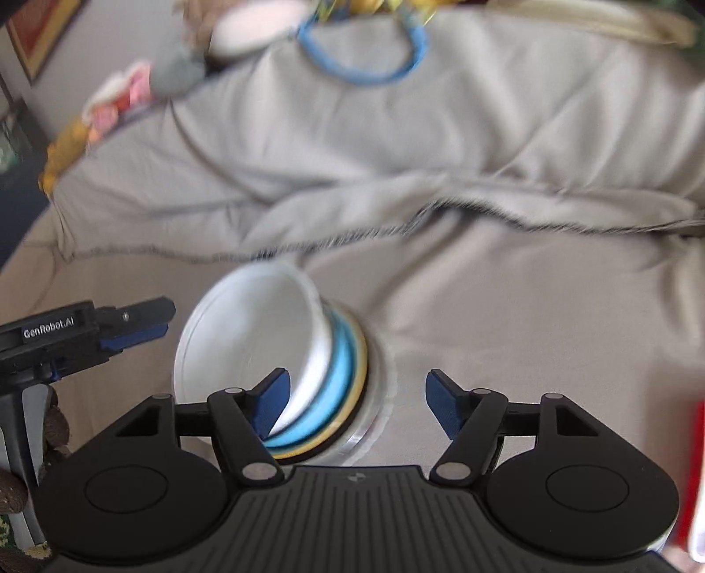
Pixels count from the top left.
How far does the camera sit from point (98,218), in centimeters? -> About 84.4 centimeters
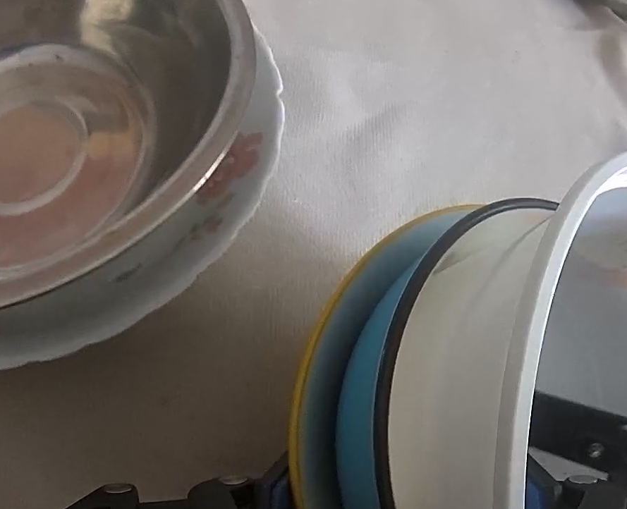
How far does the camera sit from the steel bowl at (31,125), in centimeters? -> About 19.0 centimeters
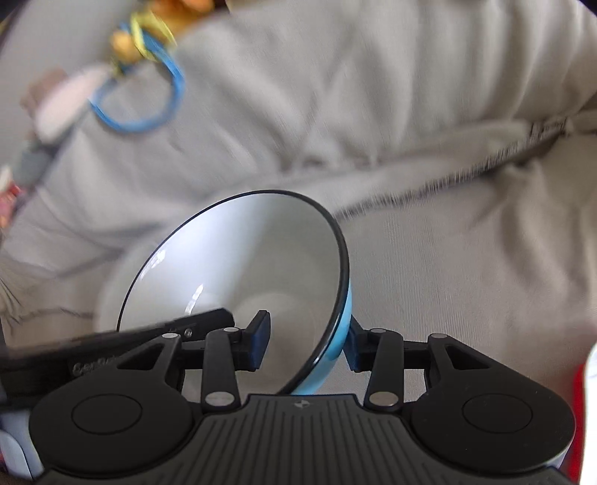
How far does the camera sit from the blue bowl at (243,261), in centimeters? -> About 16.6 centimeters
